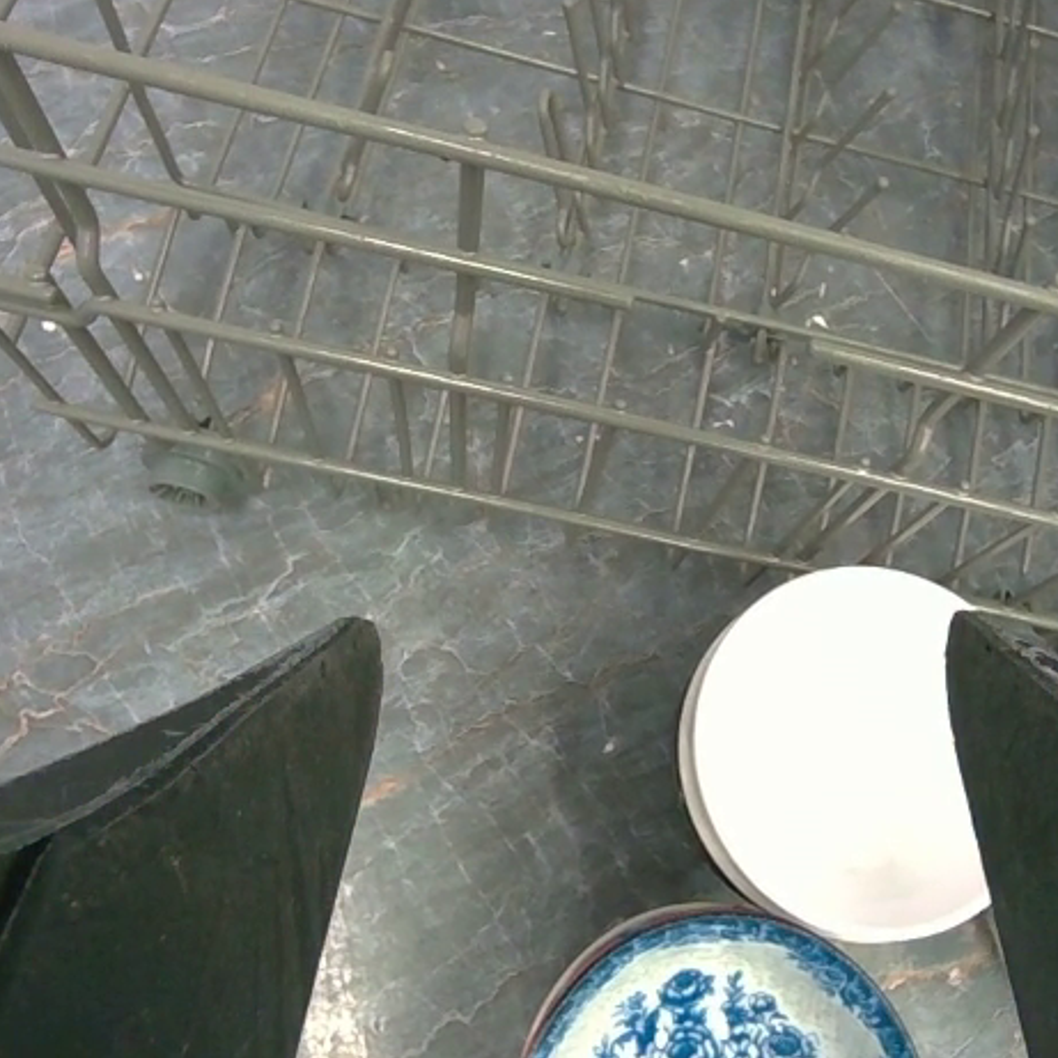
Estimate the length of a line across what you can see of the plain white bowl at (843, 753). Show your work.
Real size ≈ 10.9 cm
Edges: (817, 571), (841, 942)
Apparent size = sqrt((841 - 817)^2 + (942 - 571)^2) = 372 px
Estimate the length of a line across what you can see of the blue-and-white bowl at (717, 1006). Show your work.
Real size ≈ 9.1 cm
Edges: (558, 983), (873, 983)
Apparent size = 873 - 558 = 315 px
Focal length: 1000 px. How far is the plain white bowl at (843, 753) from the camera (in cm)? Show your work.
Depth = focal length * real size / apparent size = 1000 * 10.9 / 372 = 29.3 cm
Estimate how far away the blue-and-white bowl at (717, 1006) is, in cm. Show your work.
Depth = focal length * real size / apparent size = 1000 * 9.1 / 315 = 28.9 cm
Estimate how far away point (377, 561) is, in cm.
39.8
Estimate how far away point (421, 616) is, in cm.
39.4
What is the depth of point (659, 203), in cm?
19.0
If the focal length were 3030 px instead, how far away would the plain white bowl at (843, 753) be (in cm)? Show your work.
Depth = focal length * real size / apparent size = 3030 * 10.9 / 372 = 88.8 cm
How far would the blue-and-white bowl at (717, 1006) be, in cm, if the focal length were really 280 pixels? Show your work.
Depth = focal length * real size / apparent size = 280 * 9.1 / 315 = 8.1 cm
